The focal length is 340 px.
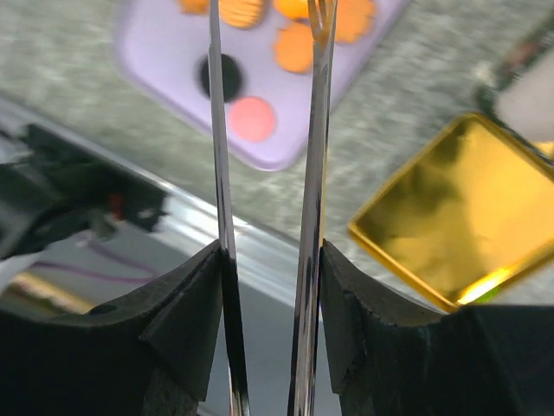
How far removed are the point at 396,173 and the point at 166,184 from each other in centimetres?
27.1

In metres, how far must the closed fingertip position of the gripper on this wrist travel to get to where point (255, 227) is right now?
0.271

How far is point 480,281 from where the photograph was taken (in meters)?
0.377

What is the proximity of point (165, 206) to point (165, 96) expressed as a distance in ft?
0.460

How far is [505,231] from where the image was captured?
1.132 feet

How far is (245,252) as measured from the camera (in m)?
0.439

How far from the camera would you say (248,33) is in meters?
0.315

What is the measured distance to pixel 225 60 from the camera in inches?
12.74

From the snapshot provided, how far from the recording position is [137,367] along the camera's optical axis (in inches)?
2.45

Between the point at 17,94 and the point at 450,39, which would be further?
the point at 17,94

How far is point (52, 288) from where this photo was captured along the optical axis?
21.98 inches

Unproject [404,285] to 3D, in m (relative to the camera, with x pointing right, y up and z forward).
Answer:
(0.144, -0.095, 0.405)

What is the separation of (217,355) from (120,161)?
32.1 cm

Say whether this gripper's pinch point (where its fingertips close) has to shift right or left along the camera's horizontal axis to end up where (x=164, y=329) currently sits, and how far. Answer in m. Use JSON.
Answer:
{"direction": "left", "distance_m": 0.021}

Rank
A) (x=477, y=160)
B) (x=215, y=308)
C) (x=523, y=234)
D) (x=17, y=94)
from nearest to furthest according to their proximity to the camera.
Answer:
(x=215, y=308) → (x=477, y=160) → (x=523, y=234) → (x=17, y=94)

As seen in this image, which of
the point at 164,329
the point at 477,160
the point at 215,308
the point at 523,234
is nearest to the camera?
the point at 164,329

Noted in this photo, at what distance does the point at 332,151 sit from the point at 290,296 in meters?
0.209

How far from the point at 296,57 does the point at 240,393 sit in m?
0.268

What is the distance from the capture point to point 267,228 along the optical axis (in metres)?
0.415

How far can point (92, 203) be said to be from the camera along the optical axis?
0.399 m

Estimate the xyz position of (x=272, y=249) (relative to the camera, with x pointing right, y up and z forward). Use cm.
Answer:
(-1.4, -5.4, 42.6)

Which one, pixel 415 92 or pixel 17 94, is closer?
pixel 415 92

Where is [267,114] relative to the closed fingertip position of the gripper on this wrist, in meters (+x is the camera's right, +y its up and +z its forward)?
(-0.011, 0.110, 0.192)

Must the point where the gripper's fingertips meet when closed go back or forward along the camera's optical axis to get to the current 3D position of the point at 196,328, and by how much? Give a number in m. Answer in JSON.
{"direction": "back", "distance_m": 0.048}

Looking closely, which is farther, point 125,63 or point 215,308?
point 125,63

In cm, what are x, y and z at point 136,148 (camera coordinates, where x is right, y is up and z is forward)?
(-17.8, 6.9, 40.8)

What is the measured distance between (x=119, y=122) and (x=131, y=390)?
39.5 cm
